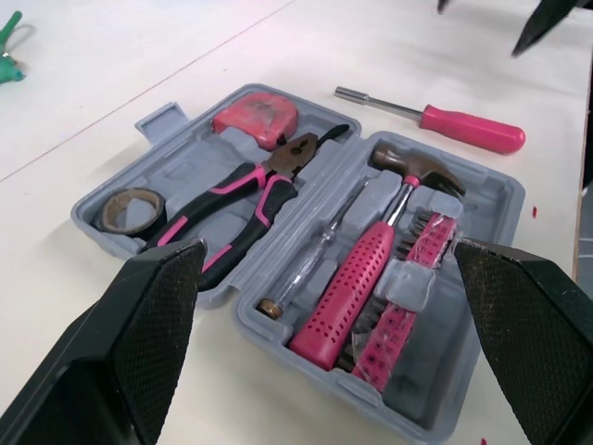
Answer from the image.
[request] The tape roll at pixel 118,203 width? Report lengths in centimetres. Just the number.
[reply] 4
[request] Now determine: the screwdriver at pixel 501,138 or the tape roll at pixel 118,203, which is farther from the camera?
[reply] screwdriver
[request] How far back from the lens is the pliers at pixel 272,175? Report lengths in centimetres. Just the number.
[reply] 26
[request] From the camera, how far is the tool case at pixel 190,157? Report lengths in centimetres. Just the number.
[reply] 29
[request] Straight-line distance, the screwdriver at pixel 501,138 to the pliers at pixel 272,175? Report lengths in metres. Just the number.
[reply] 0.21
